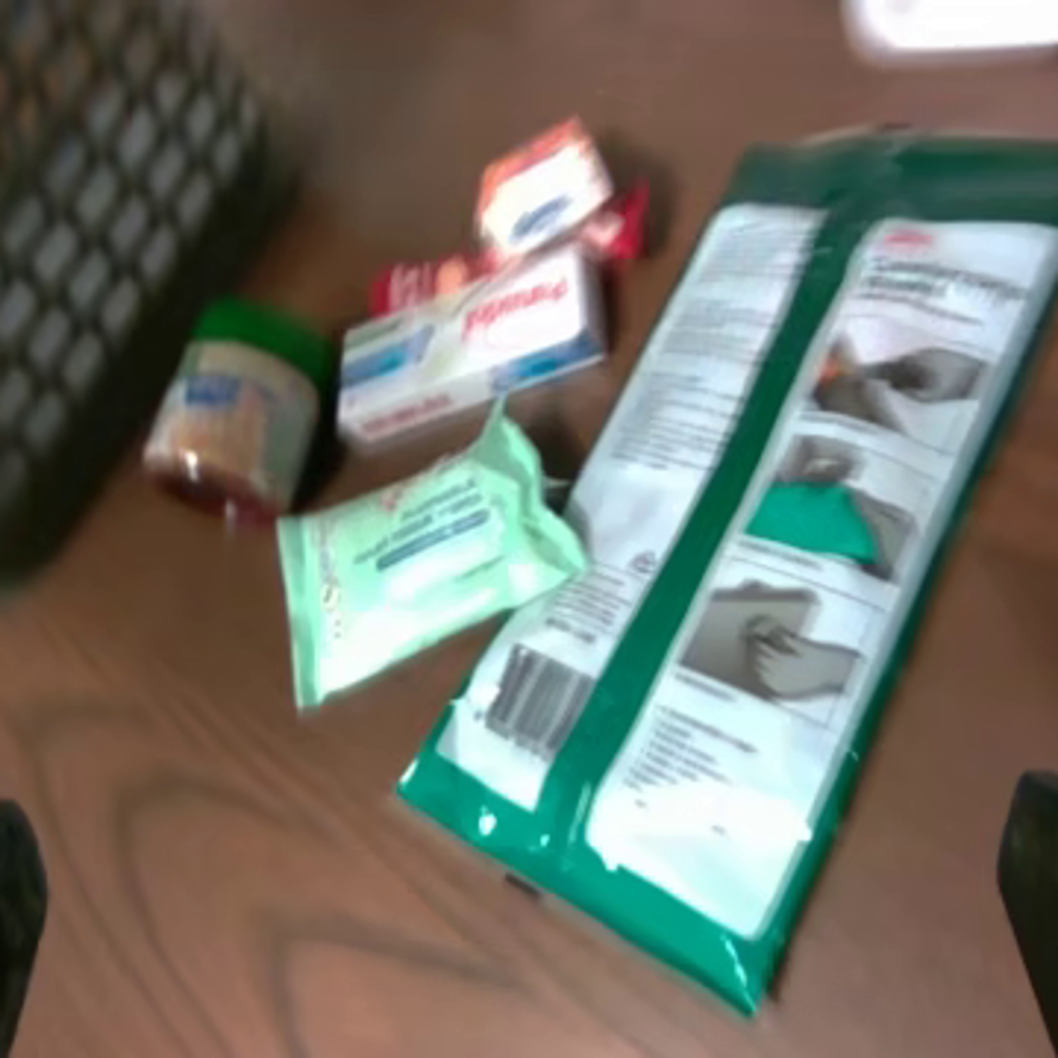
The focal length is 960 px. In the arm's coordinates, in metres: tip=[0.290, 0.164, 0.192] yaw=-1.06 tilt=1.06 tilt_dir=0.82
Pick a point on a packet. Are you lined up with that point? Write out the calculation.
Packet: at (656, 730)
Where the gripper would land if lowered straight down: (882, 1020)
Error right in the picture ≈ -0.048 m
Error up in the picture ≈ 0.081 m
Picture right, in the arm's axes = (cos(yaw), sin(yaw)) = (cos(-1.06), sin(-1.06)) = (0.489, -0.872)
Picture up, in the arm's axes = (-sin(yaw), cos(yaw)) = (0.872, 0.489)
Move = error right · picture right + error up · picture up = -0.048 · (0.489, -0.872) + 0.081 · (0.872, 0.489) = (0.047, 0.081) m
New position = tip + move = (0.290, 0.164) + (0.047, 0.081) = (0.337, 0.245) m
Distance to move = √(0.047² + 0.081²) = 0.094 m
Lined up (within 0.02 m)? 0.094 ≥ 0.02, so no
